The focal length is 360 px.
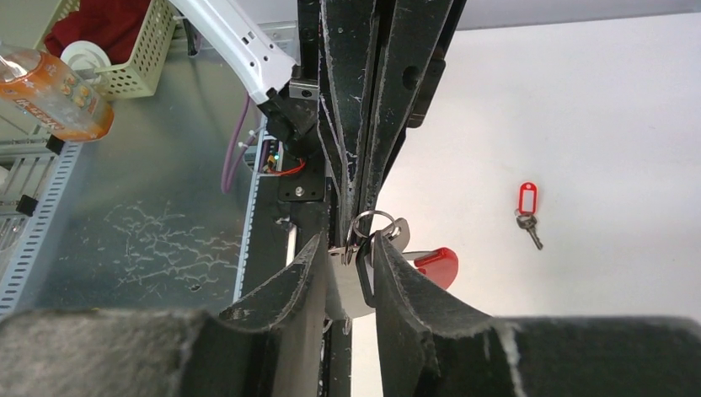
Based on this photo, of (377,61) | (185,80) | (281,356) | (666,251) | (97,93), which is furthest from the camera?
(185,80)

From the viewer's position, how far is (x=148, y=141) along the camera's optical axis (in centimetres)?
64.0

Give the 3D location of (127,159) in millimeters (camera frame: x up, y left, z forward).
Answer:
(67, 385, 627)

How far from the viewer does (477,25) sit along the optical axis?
720 millimetres

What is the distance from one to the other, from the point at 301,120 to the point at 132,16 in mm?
527

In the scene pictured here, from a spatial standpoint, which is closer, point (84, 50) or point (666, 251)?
point (666, 251)

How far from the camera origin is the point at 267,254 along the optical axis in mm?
519

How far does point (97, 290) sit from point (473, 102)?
2.123ft

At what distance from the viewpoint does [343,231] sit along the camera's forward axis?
0.167m

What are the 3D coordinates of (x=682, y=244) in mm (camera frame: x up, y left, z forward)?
(-59, -429, 462)

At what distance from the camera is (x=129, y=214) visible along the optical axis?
576 millimetres

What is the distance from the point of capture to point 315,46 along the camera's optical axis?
0.174 metres

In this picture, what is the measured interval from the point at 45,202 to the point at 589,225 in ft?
2.780

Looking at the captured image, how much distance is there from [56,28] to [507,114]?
0.832 metres

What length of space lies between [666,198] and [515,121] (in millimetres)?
227

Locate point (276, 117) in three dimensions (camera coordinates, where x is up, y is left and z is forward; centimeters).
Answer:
(10.4, 9.4, 46.7)

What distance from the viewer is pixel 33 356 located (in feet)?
0.102

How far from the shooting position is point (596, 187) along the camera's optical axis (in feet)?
1.671

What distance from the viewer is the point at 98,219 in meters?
0.579

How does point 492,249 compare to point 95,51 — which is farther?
point 95,51

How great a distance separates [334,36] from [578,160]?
1.710 feet

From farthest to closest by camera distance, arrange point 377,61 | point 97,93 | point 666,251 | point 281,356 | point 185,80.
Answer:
point 185,80
point 97,93
point 666,251
point 377,61
point 281,356
